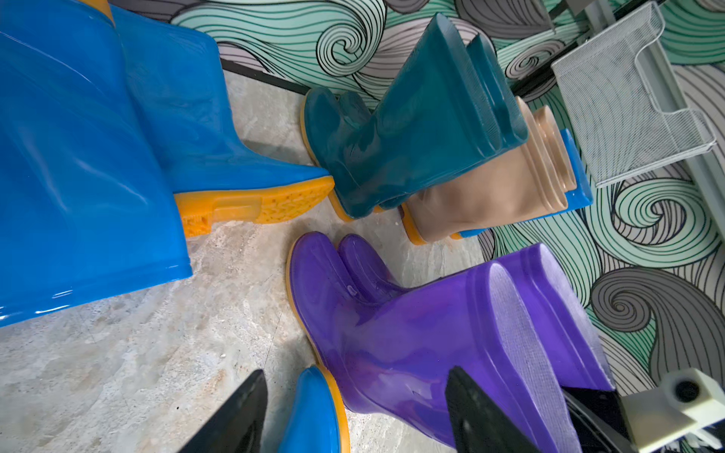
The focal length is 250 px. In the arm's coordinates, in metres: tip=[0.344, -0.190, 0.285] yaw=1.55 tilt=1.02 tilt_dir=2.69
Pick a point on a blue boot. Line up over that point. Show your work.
Blue boot: at (227, 183)
Going straight down, the gripper lands at: (228, 359)
Error right in the picture ≈ -0.046 m
Error up in the picture ≈ 0.175 m
Picture right, in the arm's axes = (cos(yaw), sin(yaw)) = (cos(1.55), sin(1.55)) = (0.021, 1.000)
Picture up, in the arm's axes = (-sin(yaw), cos(yaw)) = (-1.000, 0.021)
Move = error right * picture right + error up * picture up = -0.046 * (0.021, 1.000) + 0.175 * (-1.000, 0.021) = (-0.176, -0.042) m
Goal = tip + move = (0.344, -0.190) + (-0.176, -0.042) = (0.168, -0.232) m
Length of the move = sqrt((-0.176)^2 + (-0.042)^2) = 0.181 m
Already lined up (within 0.02 m)? 0.181 >= 0.02, so no
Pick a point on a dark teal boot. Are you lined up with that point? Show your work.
Dark teal boot: at (431, 133)
Going straight down, the gripper lands at: (228, 359)
Error right in the picture ≈ 0.149 m
Error up in the picture ≈ 0.237 m
Picture right, in the arm's axes = (cos(yaw), sin(yaw)) = (cos(1.55), sin(1.55)) = (0.021, 1.000)
Picture up, in the arm's axes = (-sin(yaw), cos(yaw)) = (-1.000, 0.021)
Move = error right * picture right + error up * picture up = 0.149 * (0.021, 1.000) + 0.237 * (-1.000, 0.021) = (-0.234, 0.154) m
Goal = tip + move = (0.344, -0.190) + (-0.234, 0.154) = (0.110, -0.036) m
Length of the move = sqrt((-0.234)^2 + 0.154^2) = 0.280 m
Lined up (within 0.02 m)? 0.280 >= 0.02, so no
